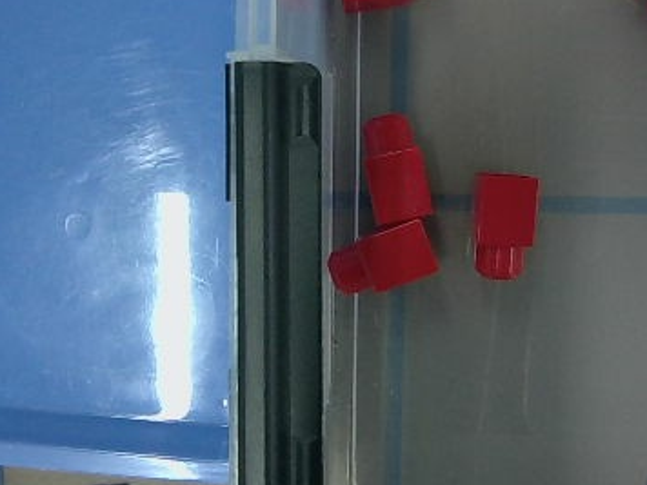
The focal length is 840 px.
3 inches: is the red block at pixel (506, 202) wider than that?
Nope.
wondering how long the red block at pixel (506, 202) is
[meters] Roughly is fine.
Approximately 0.06 meters.
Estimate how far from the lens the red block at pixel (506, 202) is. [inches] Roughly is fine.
Approximately 18 inches.
